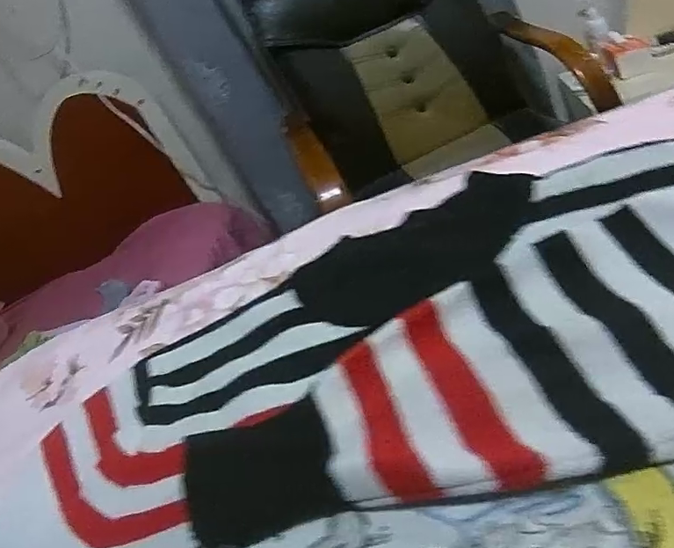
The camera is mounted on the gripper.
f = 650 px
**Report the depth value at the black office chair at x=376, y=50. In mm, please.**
1300 mm

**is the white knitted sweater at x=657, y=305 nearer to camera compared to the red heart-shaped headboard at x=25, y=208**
yes

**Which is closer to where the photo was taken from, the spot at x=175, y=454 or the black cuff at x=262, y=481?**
the black cuff at x=262, y=481

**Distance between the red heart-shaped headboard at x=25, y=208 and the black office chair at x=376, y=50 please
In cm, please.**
109.6 cm

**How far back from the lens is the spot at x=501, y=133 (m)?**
1.289 m

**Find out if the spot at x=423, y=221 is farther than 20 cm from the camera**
yes

